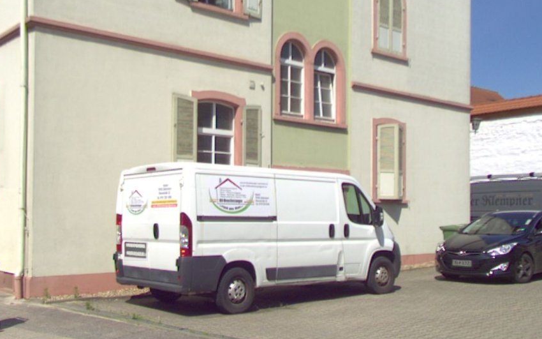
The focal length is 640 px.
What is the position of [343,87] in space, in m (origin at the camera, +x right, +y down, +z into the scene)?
(1.73, -1.91, 15.81)

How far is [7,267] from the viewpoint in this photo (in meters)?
10.8

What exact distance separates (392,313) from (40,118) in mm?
6369

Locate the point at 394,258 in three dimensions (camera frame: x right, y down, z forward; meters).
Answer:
(2.26, 1.60, 11.99)

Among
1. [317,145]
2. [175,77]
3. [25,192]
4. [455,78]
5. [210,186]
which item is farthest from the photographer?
[455,78]

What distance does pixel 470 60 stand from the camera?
19732mm

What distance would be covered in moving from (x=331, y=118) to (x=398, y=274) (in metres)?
5.02

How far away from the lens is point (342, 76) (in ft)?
51.8

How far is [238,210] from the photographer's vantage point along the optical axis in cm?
935

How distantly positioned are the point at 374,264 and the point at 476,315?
8.32ft

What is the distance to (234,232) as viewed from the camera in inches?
367

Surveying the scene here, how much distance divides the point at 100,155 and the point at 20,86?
1740 mm

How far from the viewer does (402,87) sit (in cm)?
1733

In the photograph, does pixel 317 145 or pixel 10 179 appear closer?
pixel 10 179

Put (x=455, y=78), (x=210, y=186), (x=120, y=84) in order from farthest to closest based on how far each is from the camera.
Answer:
1. (x=455, y=78)
2. (x=120, y=84)
3. (x=210, y=186)

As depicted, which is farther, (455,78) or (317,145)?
(455,78)

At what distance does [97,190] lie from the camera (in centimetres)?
1098

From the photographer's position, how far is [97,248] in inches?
429

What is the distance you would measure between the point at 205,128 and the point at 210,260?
14.5 ft

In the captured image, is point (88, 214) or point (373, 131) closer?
point (88, 214)

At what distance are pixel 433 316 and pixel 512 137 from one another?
18878 mm

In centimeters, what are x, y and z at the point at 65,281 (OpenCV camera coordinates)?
(-348, 185, 1042)

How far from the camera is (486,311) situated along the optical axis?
970 centimetres
